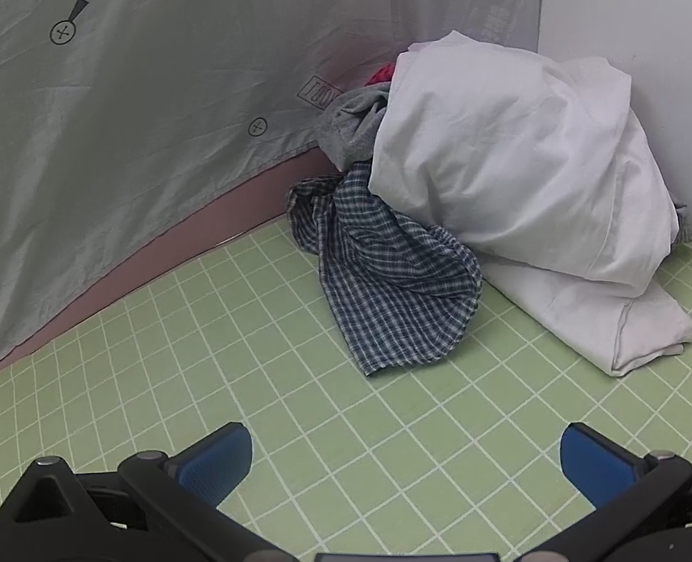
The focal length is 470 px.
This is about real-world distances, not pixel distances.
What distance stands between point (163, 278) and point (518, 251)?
1.422 feet

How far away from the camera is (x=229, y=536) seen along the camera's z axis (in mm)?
64

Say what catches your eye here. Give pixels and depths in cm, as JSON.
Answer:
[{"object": "green gridded mat", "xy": [256, 362], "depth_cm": 46.0}]

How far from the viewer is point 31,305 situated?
506 millimetres

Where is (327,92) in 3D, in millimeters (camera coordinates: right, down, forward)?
(-30, -259, 609)

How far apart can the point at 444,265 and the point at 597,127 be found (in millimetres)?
222

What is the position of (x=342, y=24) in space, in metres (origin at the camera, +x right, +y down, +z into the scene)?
(-0.013, -0.336, 0.550)

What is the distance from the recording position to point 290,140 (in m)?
0.620

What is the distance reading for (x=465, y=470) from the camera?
1.136 ft

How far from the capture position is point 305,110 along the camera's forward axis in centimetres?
60.9

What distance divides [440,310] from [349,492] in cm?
20.3

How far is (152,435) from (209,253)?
0.861 ft

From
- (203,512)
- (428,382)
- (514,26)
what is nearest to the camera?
(203,512)

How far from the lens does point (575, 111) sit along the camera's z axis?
43.3 centimetres

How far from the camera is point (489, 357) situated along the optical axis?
1.392 ft

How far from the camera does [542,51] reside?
62.6 cm

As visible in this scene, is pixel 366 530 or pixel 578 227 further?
pixel 578 227

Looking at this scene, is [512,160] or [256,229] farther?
[256,229]
